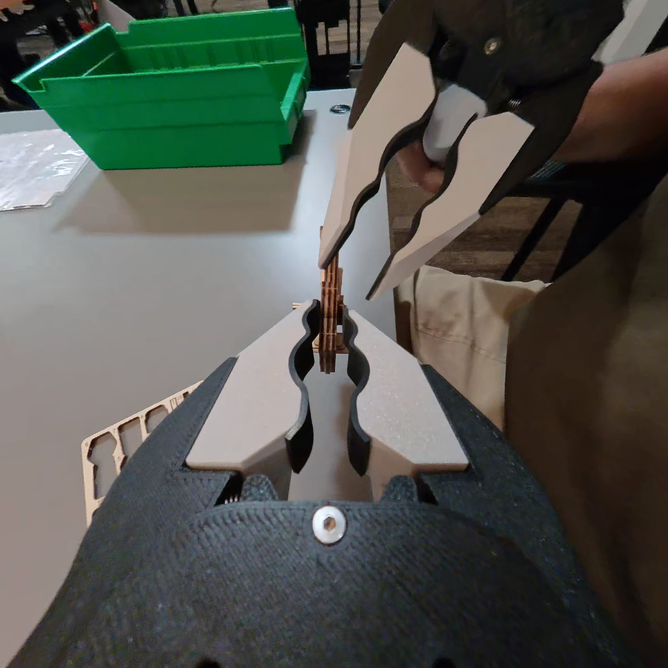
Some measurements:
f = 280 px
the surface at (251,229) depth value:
12.1 in
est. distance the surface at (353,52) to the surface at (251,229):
127.2 in
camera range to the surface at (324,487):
6.9 in
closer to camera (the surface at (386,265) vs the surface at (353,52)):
the surface at (386,265)
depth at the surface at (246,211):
12.8 in
